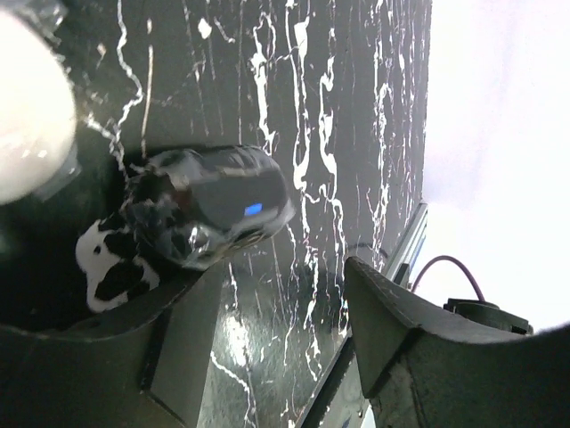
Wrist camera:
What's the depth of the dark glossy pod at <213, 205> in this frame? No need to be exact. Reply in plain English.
Roughly 107 mm.

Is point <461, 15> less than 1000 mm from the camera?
Yes

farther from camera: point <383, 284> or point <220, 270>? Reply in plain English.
Point <220, 270>, by depth.

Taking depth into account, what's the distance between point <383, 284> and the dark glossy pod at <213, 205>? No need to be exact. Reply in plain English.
Looks like 58 mm.

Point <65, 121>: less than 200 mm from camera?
Yes

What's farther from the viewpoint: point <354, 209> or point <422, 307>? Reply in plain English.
Point <354, 209>, it's more distant.

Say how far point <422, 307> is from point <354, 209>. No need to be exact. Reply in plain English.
Estimated: 227 mm.

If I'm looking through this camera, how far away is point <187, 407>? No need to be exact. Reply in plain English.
98 mm or so.

